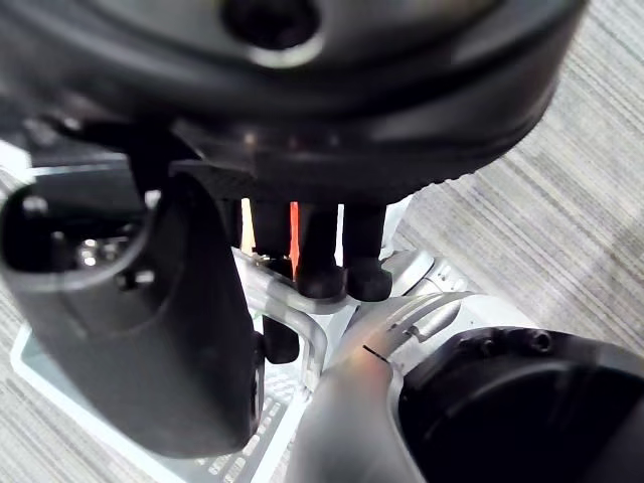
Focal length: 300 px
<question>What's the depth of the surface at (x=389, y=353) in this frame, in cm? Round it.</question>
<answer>14 cm</answer>
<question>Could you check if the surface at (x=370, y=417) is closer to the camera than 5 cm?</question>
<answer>no</answer>
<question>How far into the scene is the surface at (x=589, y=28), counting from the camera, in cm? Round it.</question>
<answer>57 cm</answer>
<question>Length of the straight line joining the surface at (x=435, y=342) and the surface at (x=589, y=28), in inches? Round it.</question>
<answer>30 in</answer>
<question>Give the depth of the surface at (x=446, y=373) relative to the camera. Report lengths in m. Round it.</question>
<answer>0.13 m</answer>
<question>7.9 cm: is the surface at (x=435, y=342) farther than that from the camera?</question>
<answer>yes</answer>
